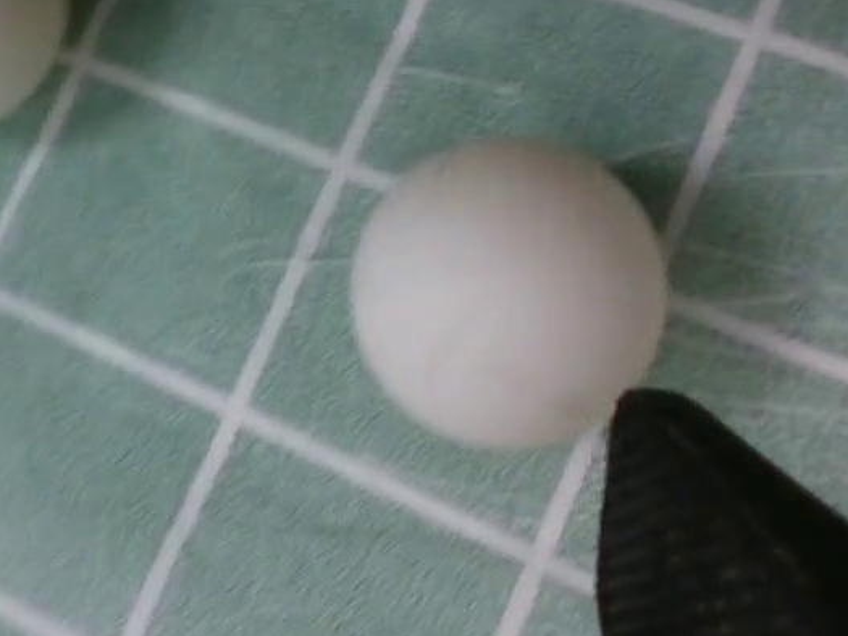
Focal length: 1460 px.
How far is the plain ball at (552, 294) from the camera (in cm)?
18.1
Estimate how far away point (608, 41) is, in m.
0.215
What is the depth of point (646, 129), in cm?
21.0
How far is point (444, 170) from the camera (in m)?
0.191
